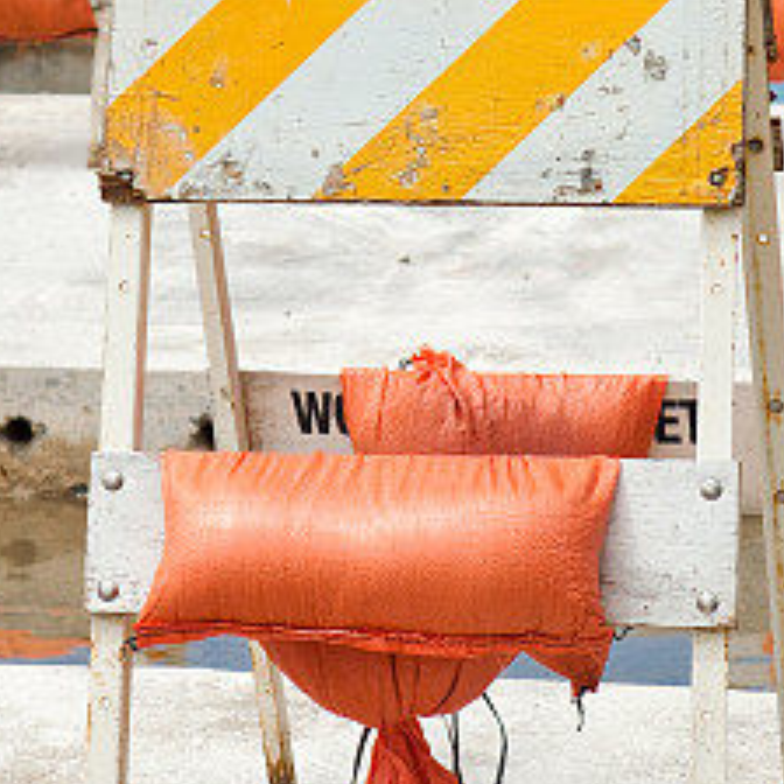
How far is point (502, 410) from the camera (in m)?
4.141
